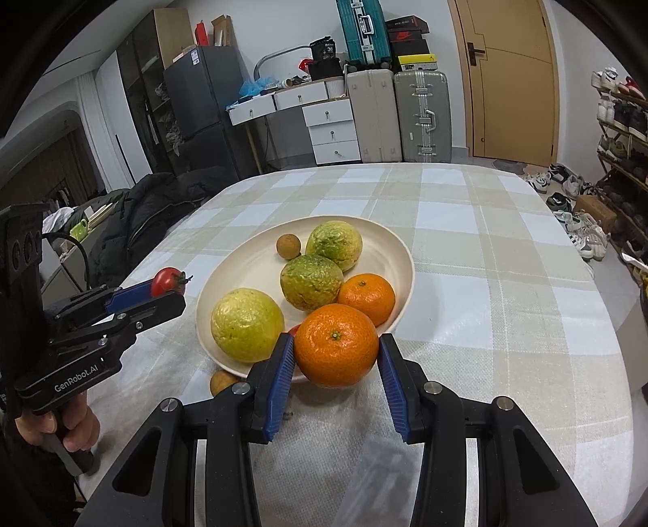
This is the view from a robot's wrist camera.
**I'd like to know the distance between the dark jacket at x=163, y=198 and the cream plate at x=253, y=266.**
About 73.7 cm.

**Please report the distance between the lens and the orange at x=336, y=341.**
I'd estimate 10.8 cm.

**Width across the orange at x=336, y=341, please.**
roughly 4.1 cm

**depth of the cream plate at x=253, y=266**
Approximately 27.4 cm.

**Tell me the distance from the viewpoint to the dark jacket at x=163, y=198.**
70.4 cm.

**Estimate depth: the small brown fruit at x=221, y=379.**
It's 15.4 cm away.

